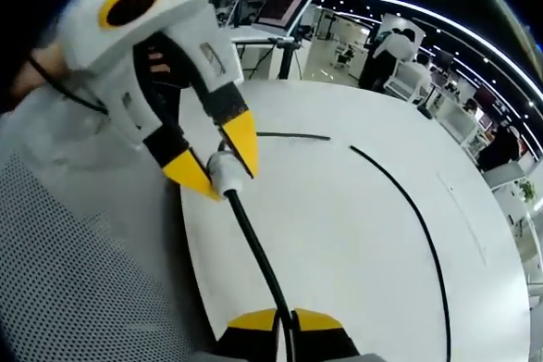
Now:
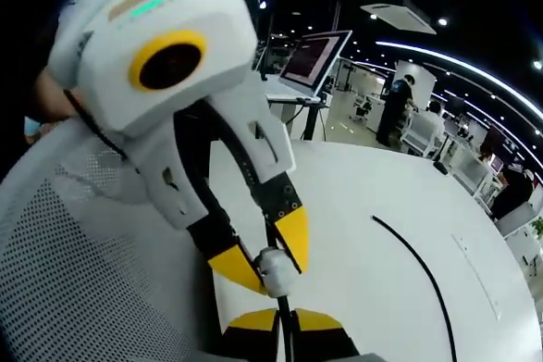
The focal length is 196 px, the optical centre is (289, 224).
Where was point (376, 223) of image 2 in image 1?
[354, 153]
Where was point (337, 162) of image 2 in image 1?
[313, 97]
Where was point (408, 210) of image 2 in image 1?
[389, 144]
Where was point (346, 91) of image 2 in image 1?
[328, 39]
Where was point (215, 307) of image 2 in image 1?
[186, 244]
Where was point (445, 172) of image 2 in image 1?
[430, 117]
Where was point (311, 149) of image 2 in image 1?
[285, 86]
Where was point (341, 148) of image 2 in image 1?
[318, 86]
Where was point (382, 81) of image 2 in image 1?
[367, 31]
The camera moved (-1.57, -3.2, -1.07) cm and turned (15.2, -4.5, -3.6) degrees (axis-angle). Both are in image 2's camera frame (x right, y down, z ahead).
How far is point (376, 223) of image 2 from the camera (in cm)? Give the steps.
Match in image 1: (354, 153)
Lens distortion: too large to triangulate
Estimated depth ≈ 36.3 cm
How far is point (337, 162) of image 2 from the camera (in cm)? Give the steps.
Match in image 1: (313, 97)
Lens distortion: too large to triangulate
Estimated depth ≈ 51.3 cm
